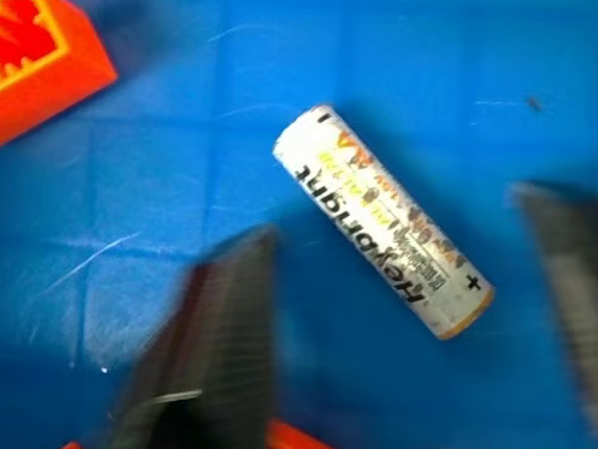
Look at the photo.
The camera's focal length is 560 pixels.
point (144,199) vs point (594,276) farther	point (144,199)
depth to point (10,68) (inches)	4
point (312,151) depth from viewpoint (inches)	4
